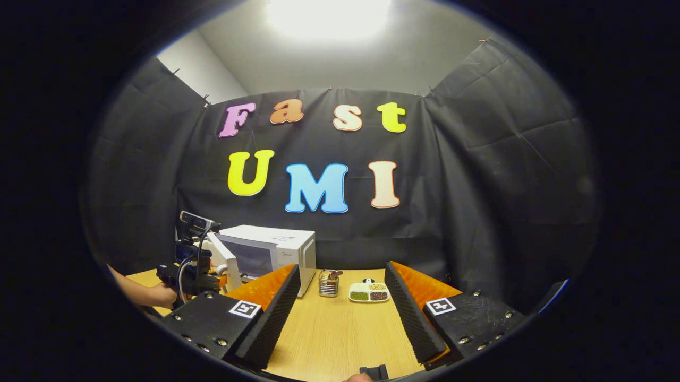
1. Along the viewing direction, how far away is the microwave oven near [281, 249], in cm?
51.4
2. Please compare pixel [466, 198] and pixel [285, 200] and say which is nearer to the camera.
pixel [466, 198]
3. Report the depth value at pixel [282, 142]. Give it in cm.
95.8
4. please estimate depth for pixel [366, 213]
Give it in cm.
91.9
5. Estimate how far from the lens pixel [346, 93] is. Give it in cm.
104.1
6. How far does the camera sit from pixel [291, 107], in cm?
99.8
